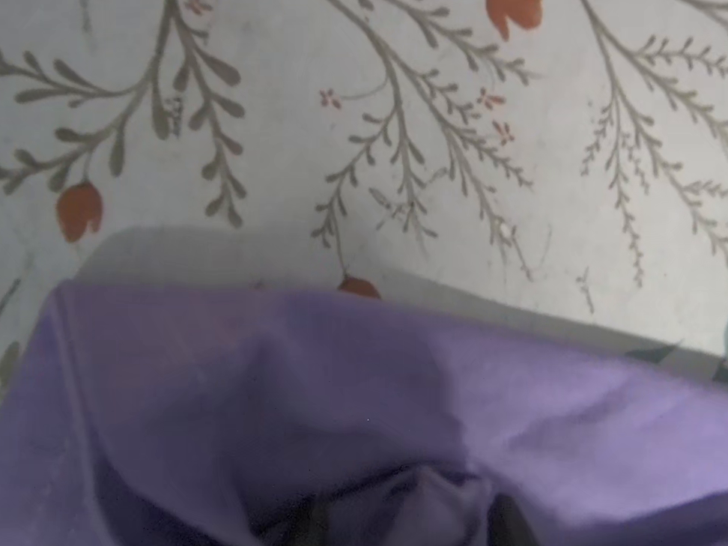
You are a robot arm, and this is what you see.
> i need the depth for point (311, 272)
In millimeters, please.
109 millimeters
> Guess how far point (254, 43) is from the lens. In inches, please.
4.1 inches
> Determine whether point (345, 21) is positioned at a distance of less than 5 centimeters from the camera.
nope
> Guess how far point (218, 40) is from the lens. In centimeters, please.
10.2 centimeters
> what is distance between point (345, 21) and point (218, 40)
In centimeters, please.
2.7 centimeters
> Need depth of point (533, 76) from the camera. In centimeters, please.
11.4 centimeters
